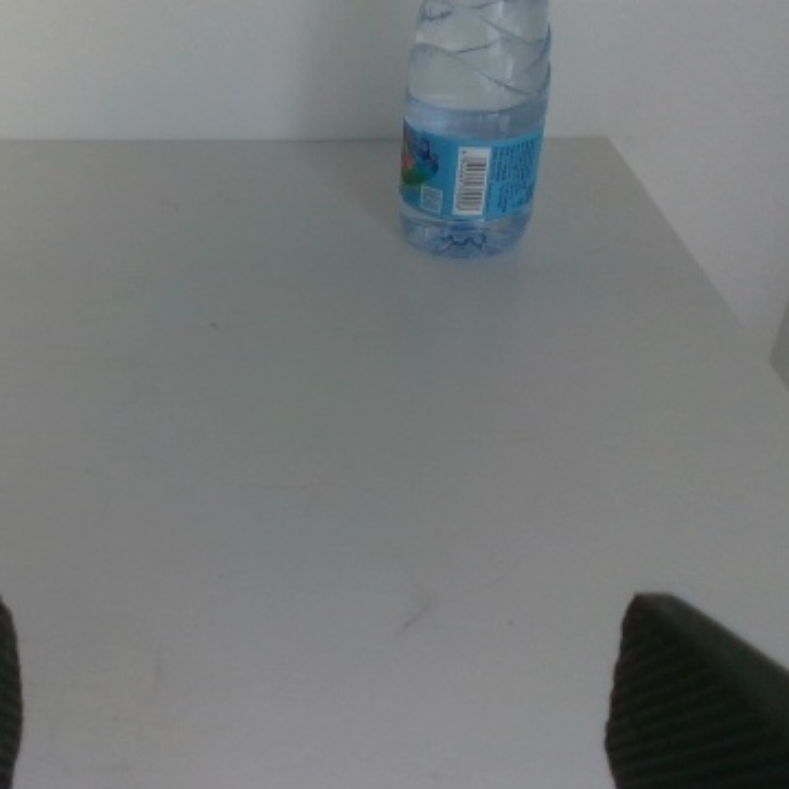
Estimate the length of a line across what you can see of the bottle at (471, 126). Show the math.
Physical size: about 6.1 cm
Endpoints: (406, 121), (542, 132)
Size in pixels = sqrt((542 - 406)^2 + (132 - 121)^2) = 136 px
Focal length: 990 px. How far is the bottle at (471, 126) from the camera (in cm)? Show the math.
Distance = focal length * physical size / size in pixels = 990 * 6.1 / 136 = 44.4 cm
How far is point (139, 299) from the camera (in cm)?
46.4
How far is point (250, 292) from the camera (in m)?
0.47
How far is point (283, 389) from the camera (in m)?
0.41
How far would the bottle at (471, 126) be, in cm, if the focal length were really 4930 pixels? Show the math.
Distance = focal length * physical size / size in pixels = 4930 * 6.1 / 136 = 221.1 cm
